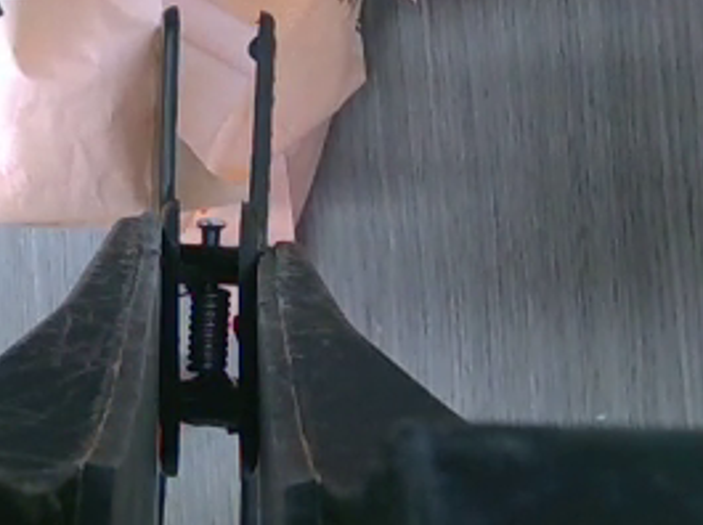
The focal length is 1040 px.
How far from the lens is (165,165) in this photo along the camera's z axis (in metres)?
0.159

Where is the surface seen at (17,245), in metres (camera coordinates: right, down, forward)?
(-0.113, -0.006, 0.344)

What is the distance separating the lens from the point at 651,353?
1.069 ft

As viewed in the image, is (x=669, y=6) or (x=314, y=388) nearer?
(x=314, y=388)

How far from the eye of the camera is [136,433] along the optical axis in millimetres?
87

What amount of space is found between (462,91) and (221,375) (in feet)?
0.657

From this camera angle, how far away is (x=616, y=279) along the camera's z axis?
1.063 ft

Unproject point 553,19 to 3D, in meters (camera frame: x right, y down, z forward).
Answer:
(0.061, -0.074, 0.316)

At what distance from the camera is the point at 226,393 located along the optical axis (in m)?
0.140

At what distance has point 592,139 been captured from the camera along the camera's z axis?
12.58 inches

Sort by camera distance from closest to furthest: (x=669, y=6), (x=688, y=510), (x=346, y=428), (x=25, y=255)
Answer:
(x=688, y=510), (x=346, y=428), (x=669, y=6), (x=25, y=255)

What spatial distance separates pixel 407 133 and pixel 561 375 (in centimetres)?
8.6

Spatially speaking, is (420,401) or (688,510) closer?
(688,510)

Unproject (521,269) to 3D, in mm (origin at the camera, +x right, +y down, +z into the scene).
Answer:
(51, 1, 327)

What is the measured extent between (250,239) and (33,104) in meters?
0.041

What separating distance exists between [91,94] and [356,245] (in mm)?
179

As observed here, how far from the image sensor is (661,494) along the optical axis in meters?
0.036

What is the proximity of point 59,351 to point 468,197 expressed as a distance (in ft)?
0.782

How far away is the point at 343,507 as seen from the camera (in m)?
0.047

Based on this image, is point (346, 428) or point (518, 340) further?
point (518, 340)

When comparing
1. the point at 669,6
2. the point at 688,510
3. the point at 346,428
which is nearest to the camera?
the point at 688,510

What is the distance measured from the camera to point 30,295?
0.345m
